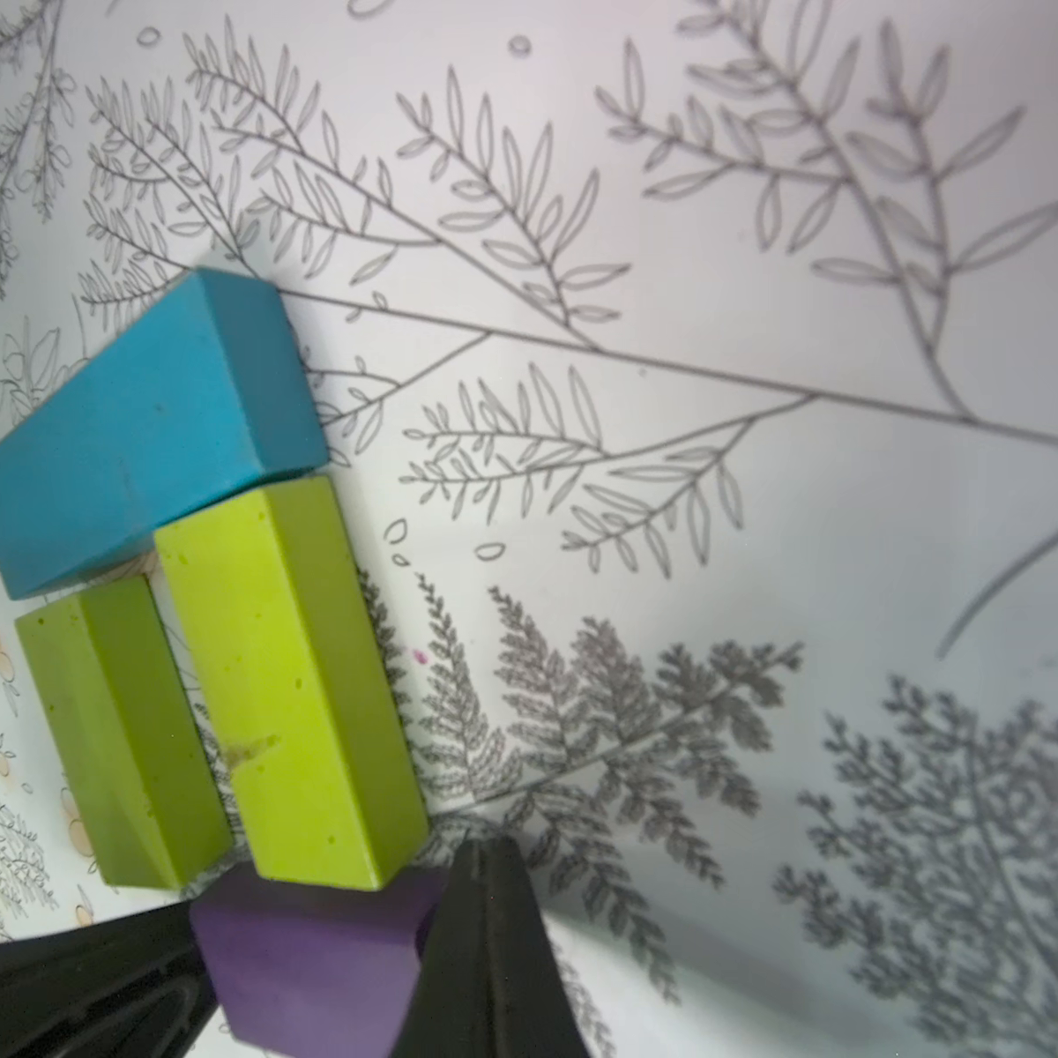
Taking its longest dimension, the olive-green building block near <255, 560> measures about 6 cm.
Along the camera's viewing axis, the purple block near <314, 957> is 10 cm out.
